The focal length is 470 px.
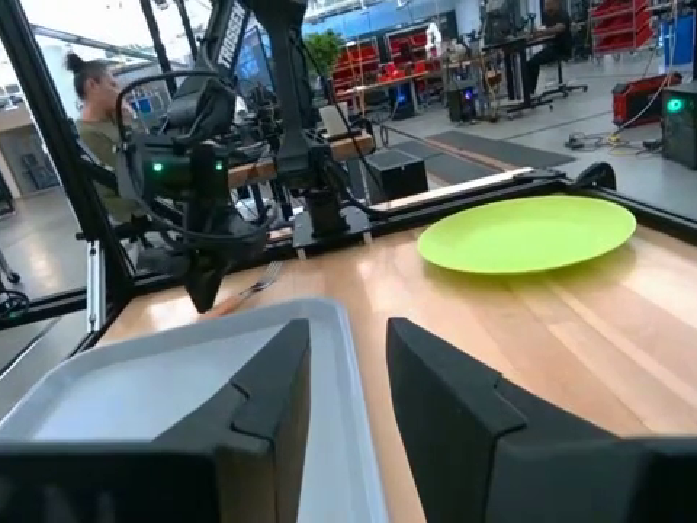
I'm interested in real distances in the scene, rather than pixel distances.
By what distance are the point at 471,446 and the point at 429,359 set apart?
0.064 feet

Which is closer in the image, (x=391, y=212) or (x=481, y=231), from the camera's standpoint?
(x=481, y=231)

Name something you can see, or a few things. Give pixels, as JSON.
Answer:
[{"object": "person", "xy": [109, 132]}]

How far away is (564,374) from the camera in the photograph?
0.37m

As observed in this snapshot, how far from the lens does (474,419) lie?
66 millimetres

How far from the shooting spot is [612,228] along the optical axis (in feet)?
1.86

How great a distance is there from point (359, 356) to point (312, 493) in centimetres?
16.0

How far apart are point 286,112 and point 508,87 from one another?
527.5cm

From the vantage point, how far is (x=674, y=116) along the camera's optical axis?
330.1cm

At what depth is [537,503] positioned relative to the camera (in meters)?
0.05

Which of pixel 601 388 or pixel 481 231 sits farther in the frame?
pixel 481 231

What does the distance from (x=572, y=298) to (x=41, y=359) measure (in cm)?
321.7

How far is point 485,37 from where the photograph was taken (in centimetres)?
511.2

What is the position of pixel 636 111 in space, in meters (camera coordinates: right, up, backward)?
(2.395, 1.256, -4.127)

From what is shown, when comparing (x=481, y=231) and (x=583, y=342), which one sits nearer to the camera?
(x=583, y=342)

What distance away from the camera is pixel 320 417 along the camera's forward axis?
379 millimetres

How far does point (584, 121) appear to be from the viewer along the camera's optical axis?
4.54 metres

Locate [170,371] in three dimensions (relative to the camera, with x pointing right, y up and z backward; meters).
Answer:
(-0.196, -0.120, -0.506)
